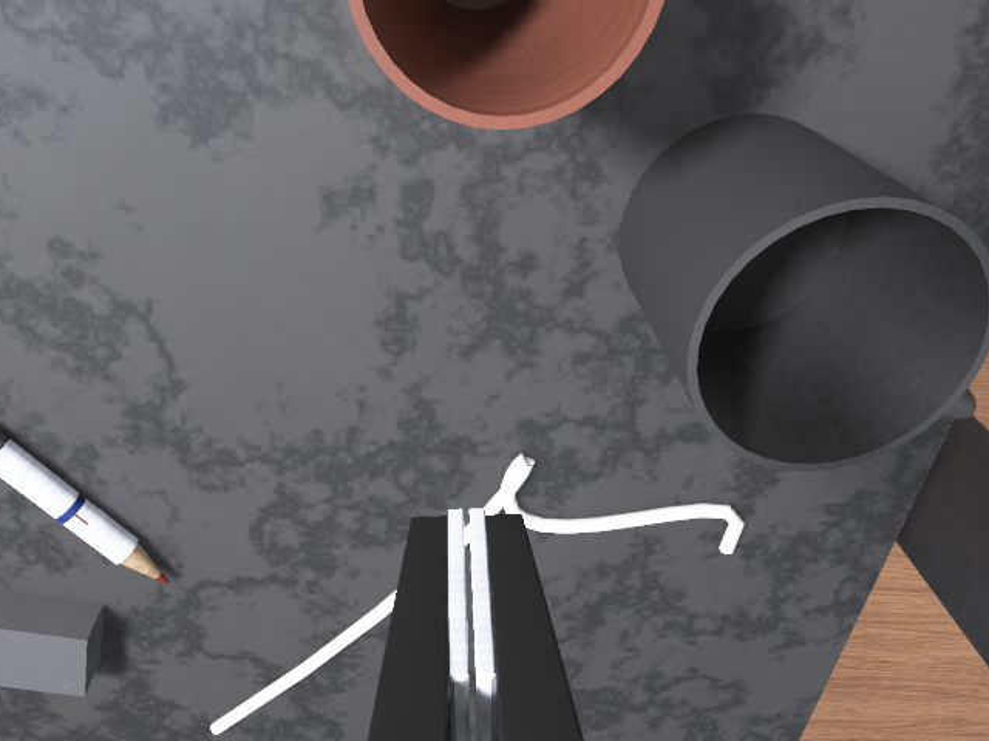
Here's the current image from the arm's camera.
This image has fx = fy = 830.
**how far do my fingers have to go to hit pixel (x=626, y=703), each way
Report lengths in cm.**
10 cm right, then 32 cm down, then 23 cm forward.

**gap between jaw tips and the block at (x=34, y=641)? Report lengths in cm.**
Approx. 36 cm.

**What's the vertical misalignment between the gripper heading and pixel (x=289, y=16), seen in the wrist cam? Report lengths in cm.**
4 cm up.

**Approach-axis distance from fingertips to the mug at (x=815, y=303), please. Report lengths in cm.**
Approx. 22 cm.

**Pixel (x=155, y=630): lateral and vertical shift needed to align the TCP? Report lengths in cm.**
15 cm left, then 25 cm down.

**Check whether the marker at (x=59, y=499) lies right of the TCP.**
No.

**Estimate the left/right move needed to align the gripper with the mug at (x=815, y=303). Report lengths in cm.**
15 cm right.

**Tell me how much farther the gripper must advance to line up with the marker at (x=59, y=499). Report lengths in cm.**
Approx. 21 cm.

